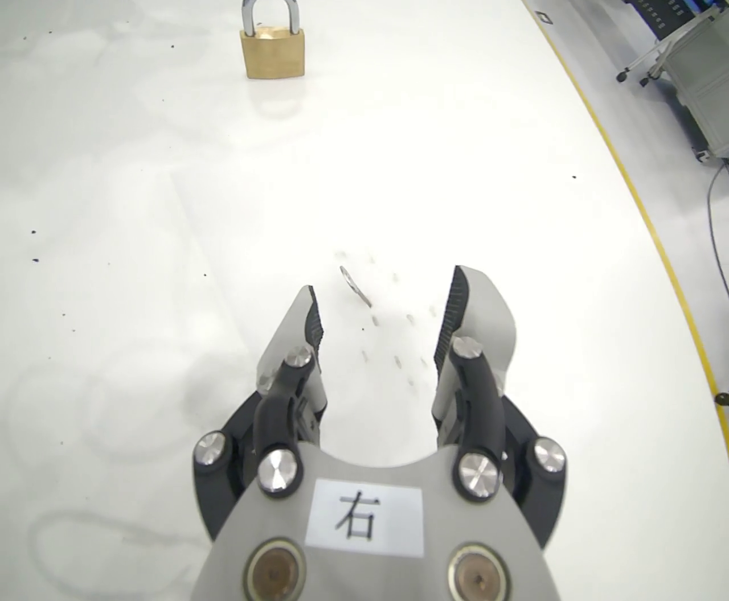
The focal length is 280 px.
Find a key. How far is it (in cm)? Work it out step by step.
Position in the image: (356, 289)
Opposite edges: (339, 267), (370, 307)
Span in pixels = sqrt((370 - 339)^2 + (307 - 267)^2) = 51 px
Real span: about 3.3 cm
Depth = focal length * real span / span in pixels = 280 * 3.3 / 51 = 18.1 cm
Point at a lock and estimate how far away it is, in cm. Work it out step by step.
Position in the image: (273, 52)
Opposite edges: (240, 39), (304, 39)
Span in pixels = 304 - 240 = 64 px
Real span: about 4.6 cm
Depth = focal length * real span / span in pixels = 280 * 4.6 / 64 = 20.1 cm
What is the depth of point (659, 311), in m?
0.231
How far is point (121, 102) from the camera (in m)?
0.181
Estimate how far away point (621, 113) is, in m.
1.607
